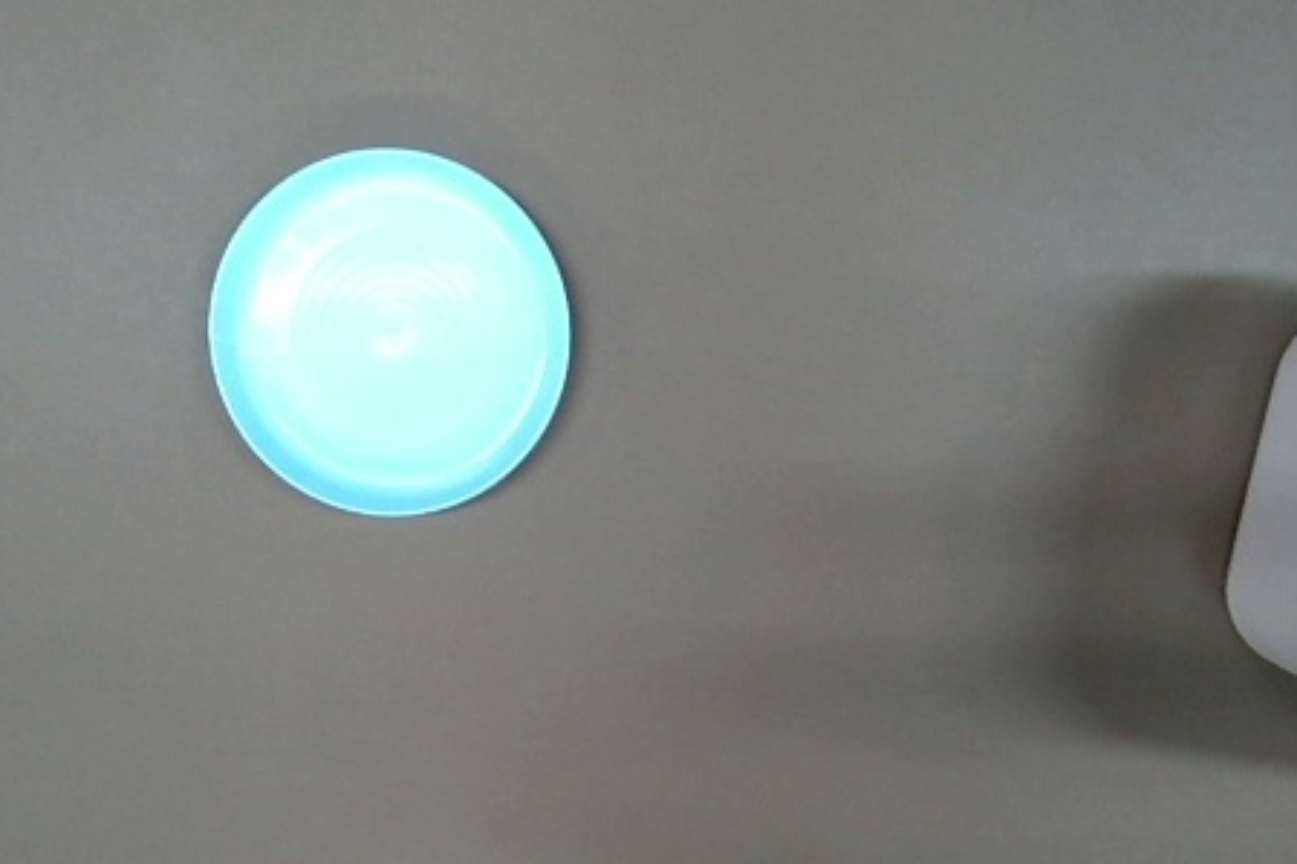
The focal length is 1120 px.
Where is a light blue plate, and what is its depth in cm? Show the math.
Pixel: (391, 299)
Edges: (388, 148), (388, 515)
Span in pixels = 515 − 148 = 367 px
True span ≈ 18.6 cm
Distance = focal length × true span ÷ span in pixels = 1120 × 18.6 ÷ 367 = 56.8 cm
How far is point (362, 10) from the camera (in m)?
0.566
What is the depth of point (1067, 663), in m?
0.610
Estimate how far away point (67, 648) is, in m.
0.617
